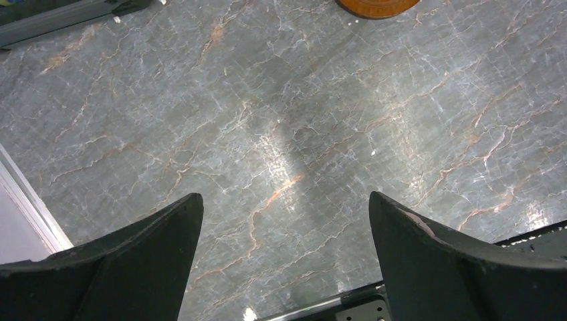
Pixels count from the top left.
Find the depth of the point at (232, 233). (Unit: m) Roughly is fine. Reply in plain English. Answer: From the viewpoint of this photo, the point at (232, 233) is 0.34 m away.
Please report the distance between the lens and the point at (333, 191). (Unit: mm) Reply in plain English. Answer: The point at (333, 191) sits 325 mm from the camera.
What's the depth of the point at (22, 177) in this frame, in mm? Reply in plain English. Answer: In this image, the depth of the point at (22, 177) is roughly 323 mm.
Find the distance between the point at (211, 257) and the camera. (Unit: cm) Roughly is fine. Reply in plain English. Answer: Relative to the camera, the point at (211, 257) sits at a depth of 35 cm.
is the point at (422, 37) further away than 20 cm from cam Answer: Yes.
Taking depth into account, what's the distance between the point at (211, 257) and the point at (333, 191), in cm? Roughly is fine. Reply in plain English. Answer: Between the point at (211, 257) and the point at (333, 191), the distance is 17 cm.
